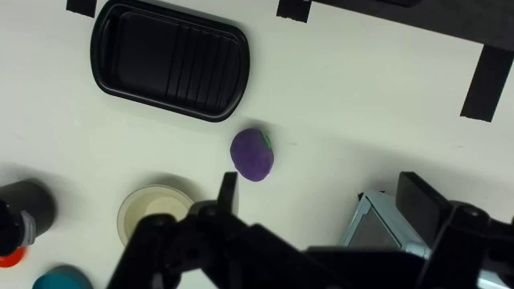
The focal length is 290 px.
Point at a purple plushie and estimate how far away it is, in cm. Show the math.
Position in the image: (250, 147)
Endpoints: (244, 130), (260, 180)
Size in pixels = sqrt((260 - 244)^2 + (180 - 130)^2) = 52 px
Actual size ≈ 8.5 cm
Distance = focal length * actual size / size in pixels = 290 * 8.5 / 52 = 47.4 cm
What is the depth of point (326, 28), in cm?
46.0
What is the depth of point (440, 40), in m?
0.453
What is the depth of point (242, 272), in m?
0.099
